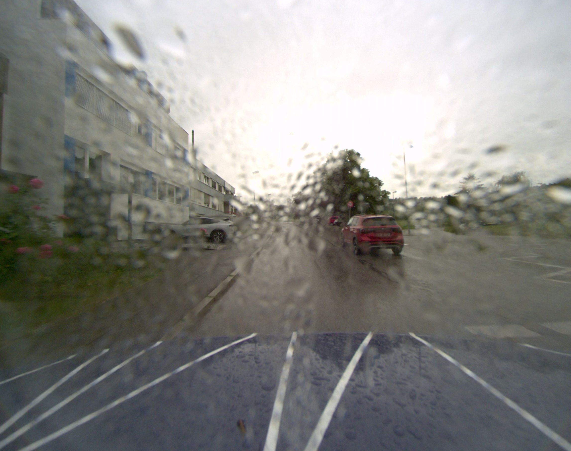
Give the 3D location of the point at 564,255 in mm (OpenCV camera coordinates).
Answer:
(9745, 1044, 7455)

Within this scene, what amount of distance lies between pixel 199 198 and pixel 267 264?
25480 mm

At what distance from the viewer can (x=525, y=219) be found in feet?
105

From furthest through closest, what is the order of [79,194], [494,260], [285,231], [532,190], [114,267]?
1. [532,190]
2. [285,231]
3. [79,194]
4. [494,260]
5. [114,267]

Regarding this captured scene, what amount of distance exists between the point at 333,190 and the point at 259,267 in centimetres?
1971

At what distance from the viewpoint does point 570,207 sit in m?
44.8

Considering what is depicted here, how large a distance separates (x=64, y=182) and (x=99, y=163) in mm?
2576

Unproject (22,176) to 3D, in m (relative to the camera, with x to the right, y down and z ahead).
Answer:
(-9.91, -1.85, 9.00)

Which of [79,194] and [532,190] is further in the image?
[532,190]

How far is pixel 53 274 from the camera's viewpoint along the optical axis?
14.1ft

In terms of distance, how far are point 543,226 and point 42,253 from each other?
52894mm

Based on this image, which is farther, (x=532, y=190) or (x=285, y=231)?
(x=532, y=190)

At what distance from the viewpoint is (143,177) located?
558 inches

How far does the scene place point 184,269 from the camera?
7.64m

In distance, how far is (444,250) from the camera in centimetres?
947

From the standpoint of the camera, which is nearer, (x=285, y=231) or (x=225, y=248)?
(x=225, y=248)

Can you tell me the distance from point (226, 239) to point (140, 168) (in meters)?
6.39

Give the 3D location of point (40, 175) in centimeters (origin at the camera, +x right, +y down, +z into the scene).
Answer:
(-922, -189, 899)

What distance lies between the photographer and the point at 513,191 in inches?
1945

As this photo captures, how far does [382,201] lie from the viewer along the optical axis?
25.1m

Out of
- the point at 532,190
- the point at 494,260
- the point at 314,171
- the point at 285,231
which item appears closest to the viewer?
the point at 494,260

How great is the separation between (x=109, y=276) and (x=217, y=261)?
10.9 ft

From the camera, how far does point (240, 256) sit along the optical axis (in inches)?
380
